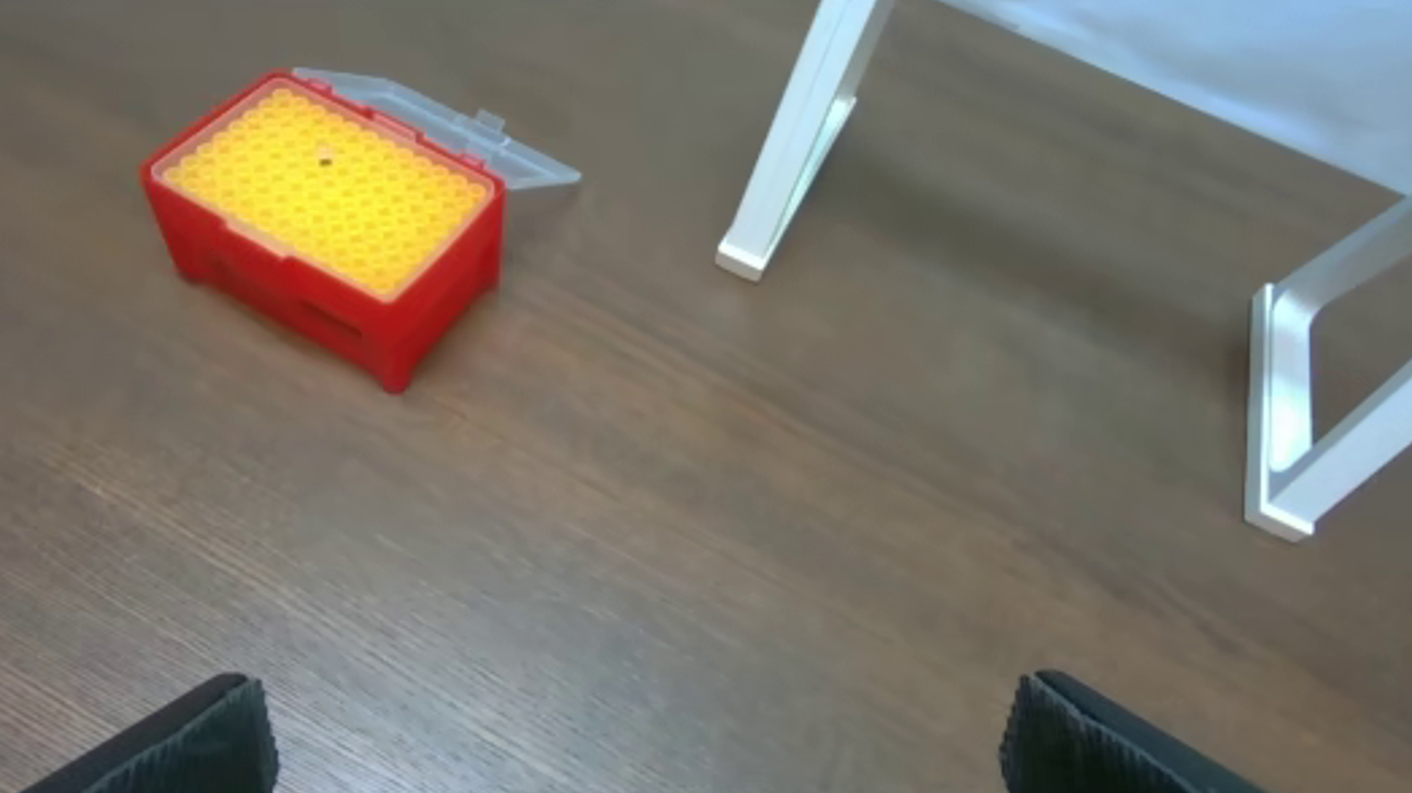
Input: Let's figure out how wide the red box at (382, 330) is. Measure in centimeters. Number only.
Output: 13
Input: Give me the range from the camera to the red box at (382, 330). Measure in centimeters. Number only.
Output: 34
